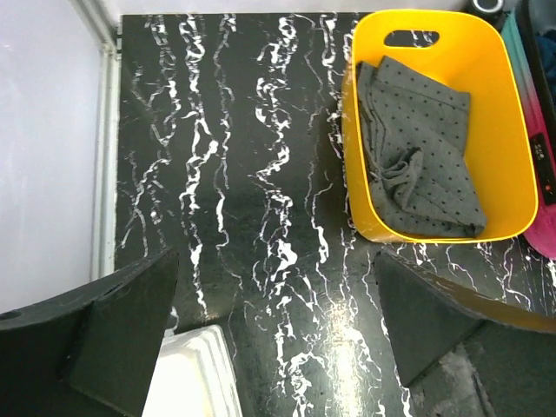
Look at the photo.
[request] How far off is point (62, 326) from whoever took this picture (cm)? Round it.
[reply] 7 centimetres
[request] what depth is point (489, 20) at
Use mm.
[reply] 554 millimetres
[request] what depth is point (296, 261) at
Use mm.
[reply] 476 millimetres
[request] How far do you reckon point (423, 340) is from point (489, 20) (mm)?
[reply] 653 millimetres
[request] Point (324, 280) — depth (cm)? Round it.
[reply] 47 centimetres
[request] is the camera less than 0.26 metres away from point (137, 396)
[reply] yes
